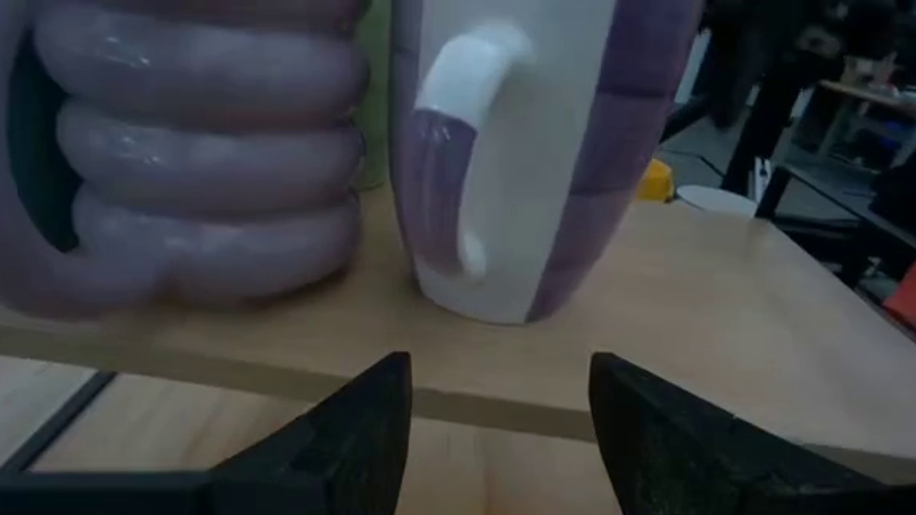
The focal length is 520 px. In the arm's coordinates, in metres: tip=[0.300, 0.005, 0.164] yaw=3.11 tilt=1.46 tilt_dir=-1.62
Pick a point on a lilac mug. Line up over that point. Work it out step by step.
Lilac mug: at (535, 80)
Spot straight below the gripper: (491, 468)
Error right in the image ~ -0.004 m
Error up in the image ~ 0.021 m
Image right, in the arm's axes = (cos(yaw), sin(yaw)) = (cos(3.11), sin(3.11)) = (-1.000, 0.032)
Image up, in the arm's axes = (-sin(yaw), cos(yaw)) = (-0.032, -1.000)
Move = error right * image right + error up * image up = -0.004 * (-1.000, 0.032) + 0.021 * (-0.032, -1.000) = (0.003, -0.021) m
Target = tip + move = (0.300, 0.005) + (0.003, -0.021) = (0.303, -0.016) m
Length of the move = sqrt(0.003**2 + (-0.021)**2) = 0.021 m
Lined up before moving (within 0.02 m)? 0.021 >= 0.02, so no
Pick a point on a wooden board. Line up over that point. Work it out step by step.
Wooden board: at (705, 301)
Spot straight below the gripper: (491, 468)
Error right in the image ~ 0.094 m
Error up in the image ~ 0.100 m
Image right, in the arm's axes = (cos(yaw), sin(yaw)) = (cos(3.11), sin(3.11)) = (-1.000, 0.032)
Image up, in the arm's axes = (-sin(yaw), cos(yaw)) = (-0.032, -1.000)
Move = error right * image right + error up * image up = 0.094 * (-1.000, 0.032) + 0.100 * (-0.032, -1.000) = (-0.097, -0.097) m
Target = tip + move = (0.300, 0.005) + (-0.097, -0.097) = (0.203, -0.092) m
Length of the move = sqrt((-0.097)**2 + (-0.097)**2) = 0.137 m
Lined up before moving (within 0.02 m)? 0.137 >= 0.02, so no
